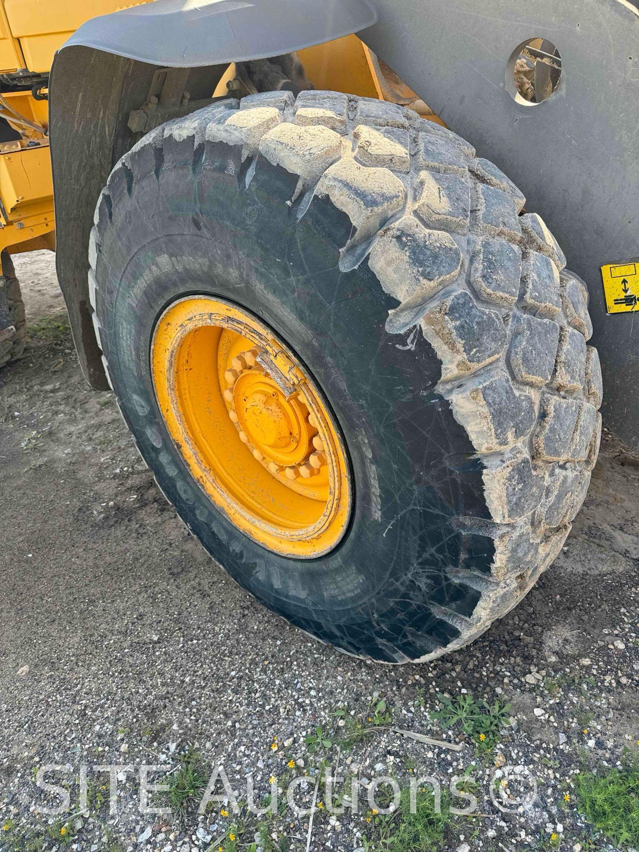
(1) Estimate the distance between the camera and the large off-road tire at pixel (375, 342).
Solution: 2.04 m
